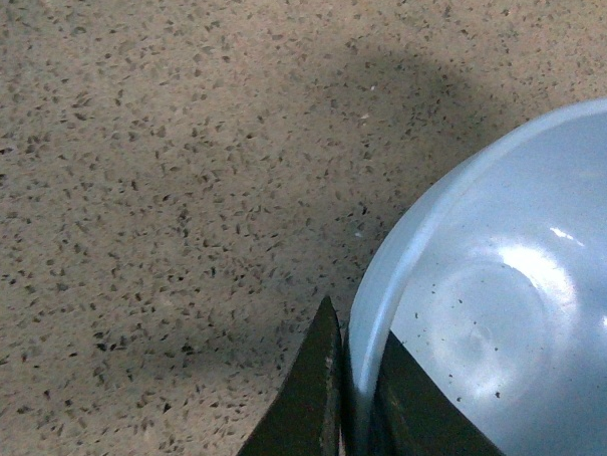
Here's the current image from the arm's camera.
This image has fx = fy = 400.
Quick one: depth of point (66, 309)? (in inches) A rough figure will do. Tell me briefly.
Roughly 4 inches from the viewpoint.
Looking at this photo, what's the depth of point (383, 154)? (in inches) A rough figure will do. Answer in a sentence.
That's 6 inches.
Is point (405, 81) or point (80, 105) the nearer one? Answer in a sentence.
I'd say point (80, 105).
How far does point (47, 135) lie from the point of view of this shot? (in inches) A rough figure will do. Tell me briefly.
5 inches.
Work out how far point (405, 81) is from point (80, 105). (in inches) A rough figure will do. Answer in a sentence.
It's about 4 inches.
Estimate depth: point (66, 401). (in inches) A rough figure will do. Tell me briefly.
Close to 4 inches.
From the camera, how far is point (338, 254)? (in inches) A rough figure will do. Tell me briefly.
5 inches, roughly.
